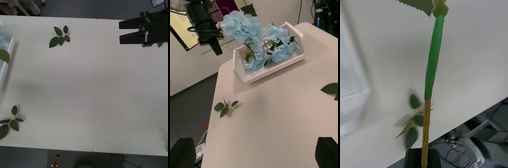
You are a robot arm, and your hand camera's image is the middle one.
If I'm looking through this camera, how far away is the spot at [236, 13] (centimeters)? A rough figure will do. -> approximately 31 centimeters
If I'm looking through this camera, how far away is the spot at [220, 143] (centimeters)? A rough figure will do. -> approximately 54 centimeters
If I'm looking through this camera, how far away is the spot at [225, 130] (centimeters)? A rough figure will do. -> approximately 57 centimeters
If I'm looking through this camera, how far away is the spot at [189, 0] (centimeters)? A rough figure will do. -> approximately 48 centimeters
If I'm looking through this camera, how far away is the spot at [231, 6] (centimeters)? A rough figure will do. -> approximately 188 centimeters
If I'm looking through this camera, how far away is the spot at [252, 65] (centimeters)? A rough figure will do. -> approximately 77 centimeters
